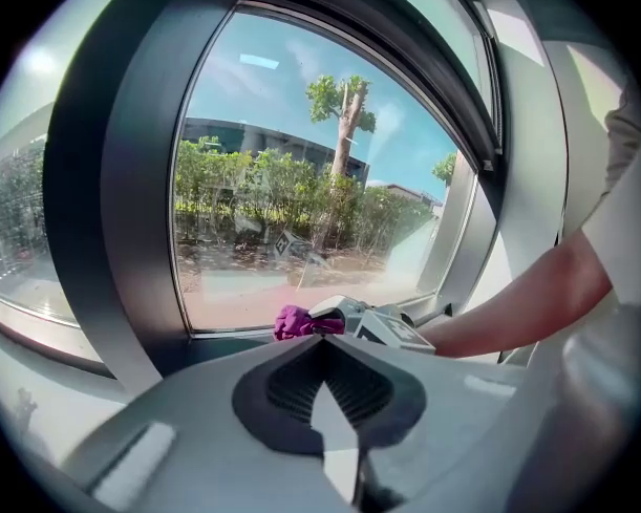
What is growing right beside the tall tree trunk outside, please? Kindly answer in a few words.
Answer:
Green leafy bushes
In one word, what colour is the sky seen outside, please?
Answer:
Blue
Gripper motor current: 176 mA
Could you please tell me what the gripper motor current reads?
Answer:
176 mA
Please report the distance between the lens and the cloth at (295, 323). Answer in millimeters. No need to be exact. Number only.
Answer:
273
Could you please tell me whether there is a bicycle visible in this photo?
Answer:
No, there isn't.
